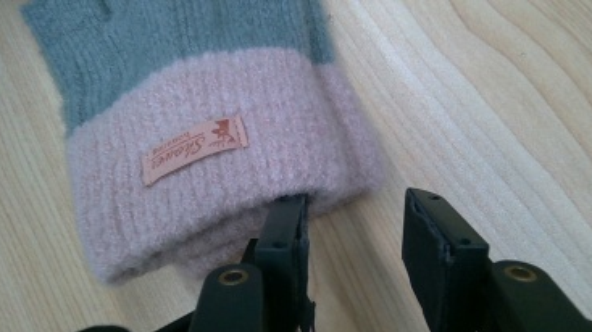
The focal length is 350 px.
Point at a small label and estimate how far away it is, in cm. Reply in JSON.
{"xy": [216, 136], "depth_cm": 11.1}
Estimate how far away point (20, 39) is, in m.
0.148
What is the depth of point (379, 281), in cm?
12.6
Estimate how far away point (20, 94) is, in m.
0.144
